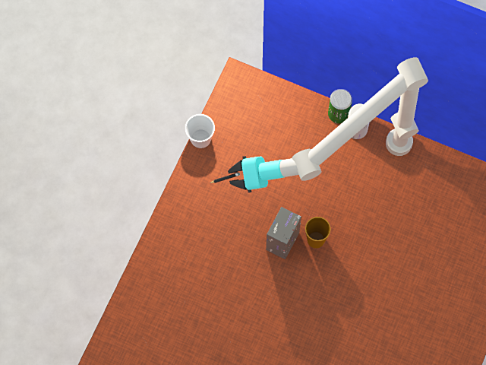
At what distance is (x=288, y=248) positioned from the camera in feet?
12.513

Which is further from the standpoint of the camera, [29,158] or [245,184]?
[29,158]

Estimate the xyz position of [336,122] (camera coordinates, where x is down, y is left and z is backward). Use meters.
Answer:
(-0.183, -0.282, -4.010)

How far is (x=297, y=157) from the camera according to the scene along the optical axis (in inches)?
140.40

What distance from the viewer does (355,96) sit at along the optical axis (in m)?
4.721

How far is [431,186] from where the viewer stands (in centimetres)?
395.6

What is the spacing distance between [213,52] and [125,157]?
540 mm

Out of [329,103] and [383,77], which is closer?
[329,103]

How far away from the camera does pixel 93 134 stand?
500.3cm

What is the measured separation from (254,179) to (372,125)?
0.558 metres

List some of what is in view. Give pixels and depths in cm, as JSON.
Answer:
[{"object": "box", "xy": [283, 233], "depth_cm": 374.4}]

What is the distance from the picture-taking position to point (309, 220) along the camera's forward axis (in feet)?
12.486

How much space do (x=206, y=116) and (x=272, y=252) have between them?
0.446 m

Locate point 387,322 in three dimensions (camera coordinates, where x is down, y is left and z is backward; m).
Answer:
(0.402, -0.418, -3.823)

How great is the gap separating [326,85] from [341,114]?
0.804m

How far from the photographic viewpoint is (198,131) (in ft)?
13.164

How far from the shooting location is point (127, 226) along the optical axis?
16.022 feet

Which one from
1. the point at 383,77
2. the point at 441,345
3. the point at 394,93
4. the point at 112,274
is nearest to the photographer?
the point at 394,93
